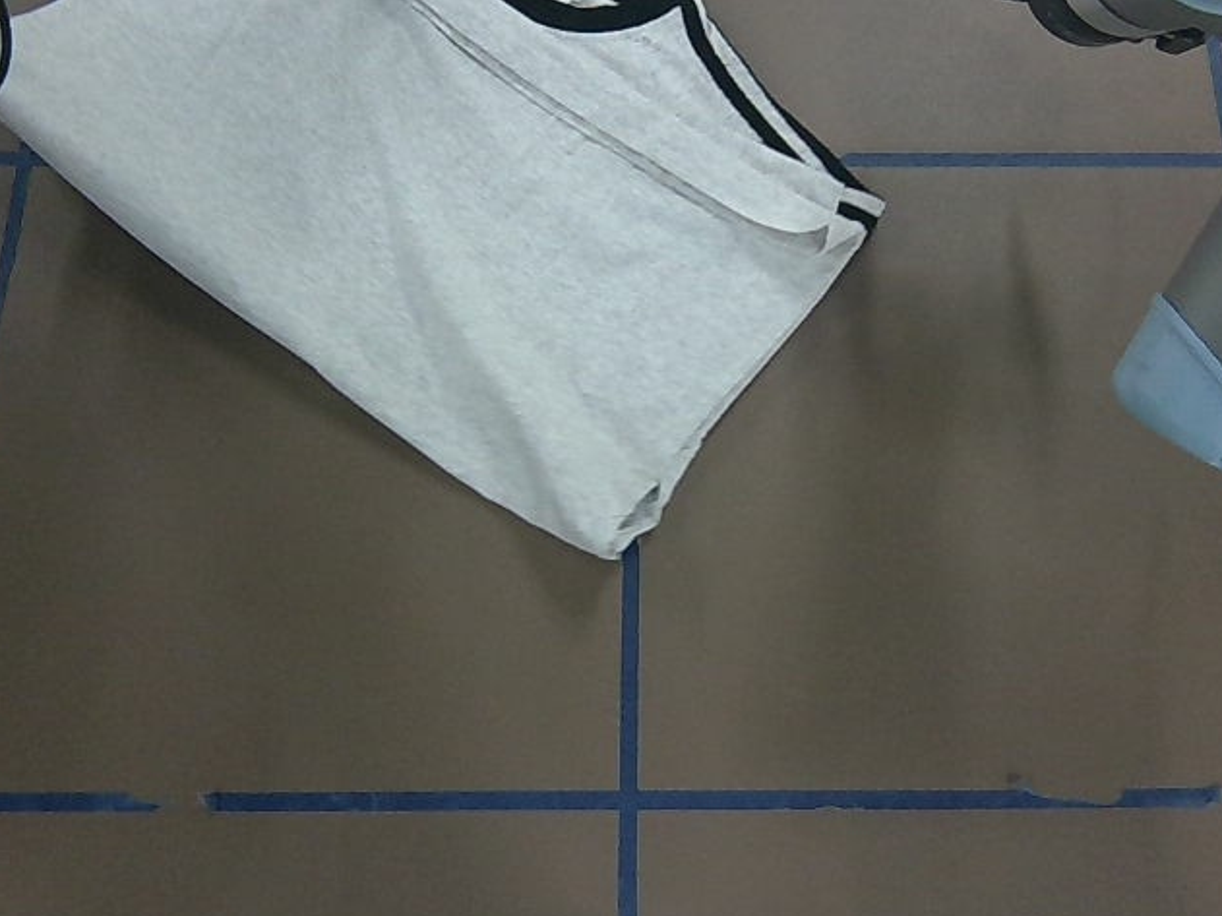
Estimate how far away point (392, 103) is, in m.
0.90
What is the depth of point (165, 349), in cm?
85.2
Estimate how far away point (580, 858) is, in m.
0.74
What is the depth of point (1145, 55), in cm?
93.2
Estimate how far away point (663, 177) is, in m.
0.88
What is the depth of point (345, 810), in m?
0.75
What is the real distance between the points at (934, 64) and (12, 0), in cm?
63.7
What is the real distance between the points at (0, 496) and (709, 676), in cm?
43.9
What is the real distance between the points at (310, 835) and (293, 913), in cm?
4.0
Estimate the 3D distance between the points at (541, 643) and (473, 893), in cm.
13.8
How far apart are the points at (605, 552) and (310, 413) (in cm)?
20.4
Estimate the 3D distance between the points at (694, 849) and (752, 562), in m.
0.16
